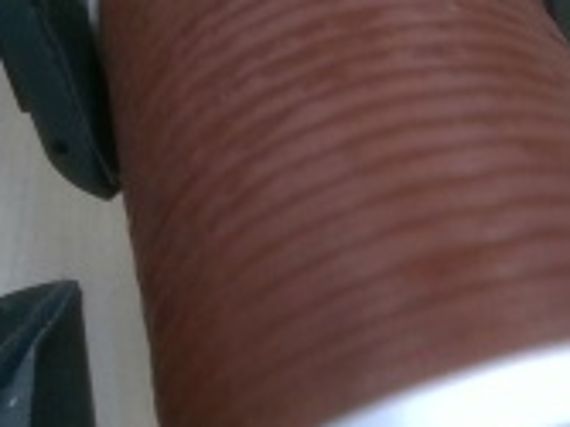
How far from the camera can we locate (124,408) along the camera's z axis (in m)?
0.187

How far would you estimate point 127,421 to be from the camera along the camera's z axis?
185mm

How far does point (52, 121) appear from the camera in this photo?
0.134 m

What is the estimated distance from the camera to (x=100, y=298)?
204 millimetres

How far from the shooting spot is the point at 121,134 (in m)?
0.112

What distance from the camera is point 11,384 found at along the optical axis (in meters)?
0.073
